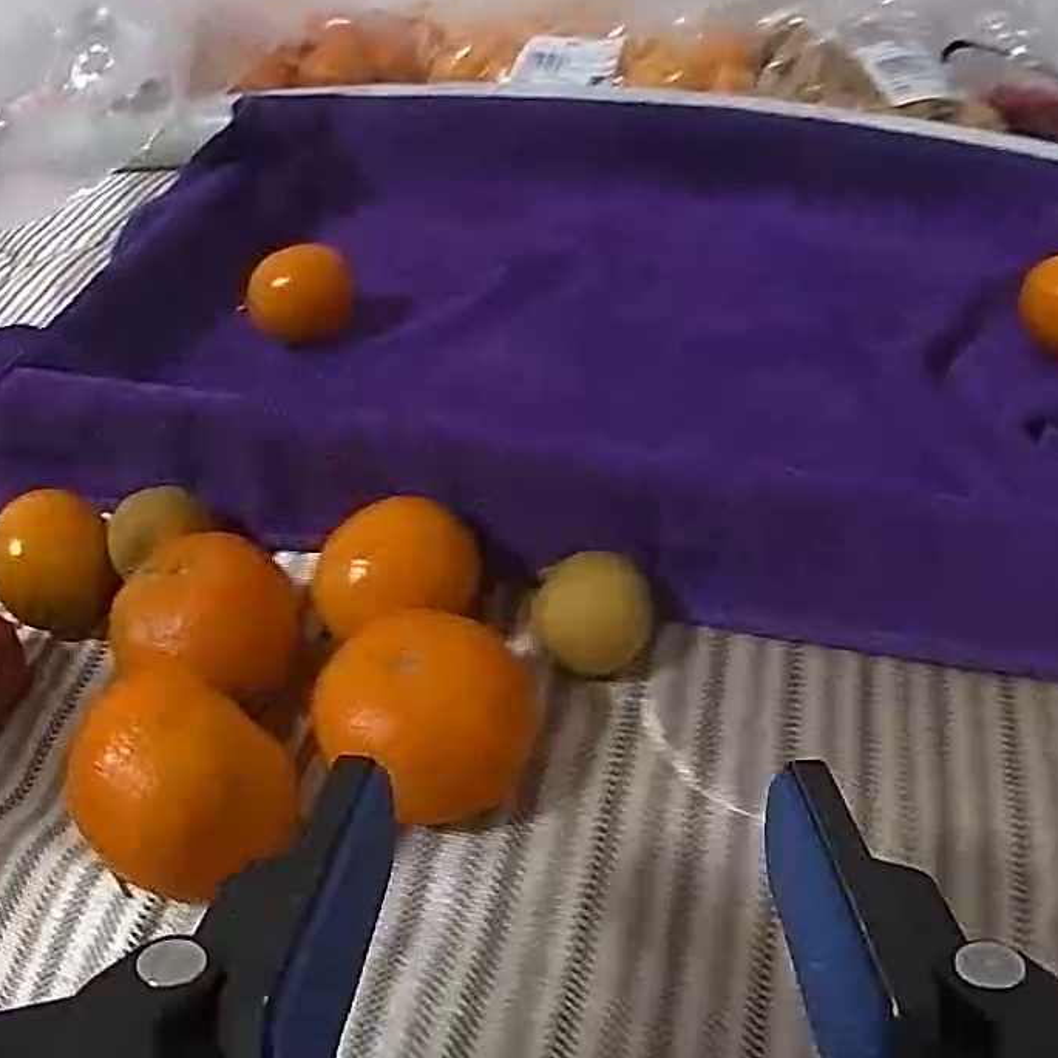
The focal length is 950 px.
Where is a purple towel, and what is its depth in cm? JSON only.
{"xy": [735, 349], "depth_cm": 26.8}
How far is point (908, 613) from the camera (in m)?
0.186
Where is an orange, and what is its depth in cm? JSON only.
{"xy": [427, 698], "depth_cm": 16.0}
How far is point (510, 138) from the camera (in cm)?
34.8
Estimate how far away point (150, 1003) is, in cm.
6.6
